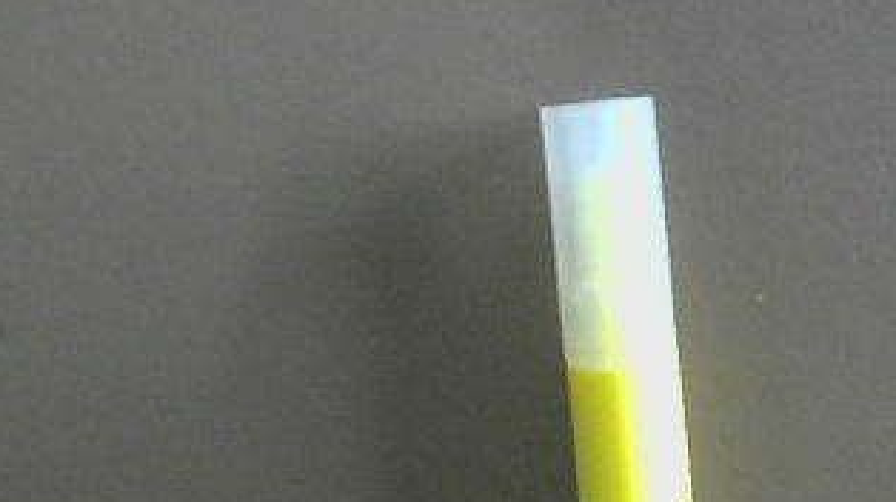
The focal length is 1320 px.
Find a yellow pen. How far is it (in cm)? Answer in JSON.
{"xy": [603, 164], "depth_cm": 17.5}
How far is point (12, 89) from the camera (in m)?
0.183
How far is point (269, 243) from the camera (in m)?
0.186
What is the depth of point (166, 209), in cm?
18.5
